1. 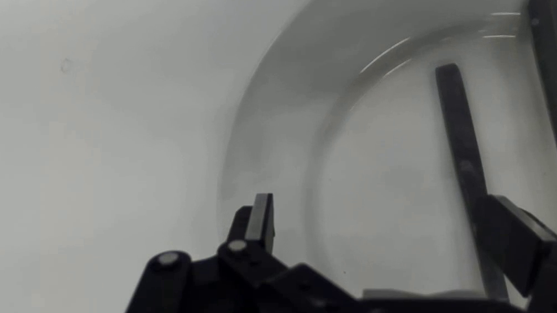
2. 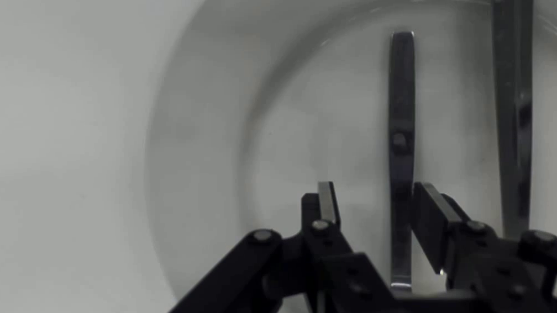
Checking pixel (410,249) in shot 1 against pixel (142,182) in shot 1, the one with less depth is pixel (410,249) in shot 1.
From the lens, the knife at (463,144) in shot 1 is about 17.4 centimeters away.
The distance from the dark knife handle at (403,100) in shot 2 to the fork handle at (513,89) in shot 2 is 4.4 centimeters.
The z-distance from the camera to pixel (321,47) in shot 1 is 17.3 centimeters.
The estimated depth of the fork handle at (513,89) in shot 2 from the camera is 15.3 centimeters.
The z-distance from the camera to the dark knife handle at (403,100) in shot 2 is 17.0 centimeters.
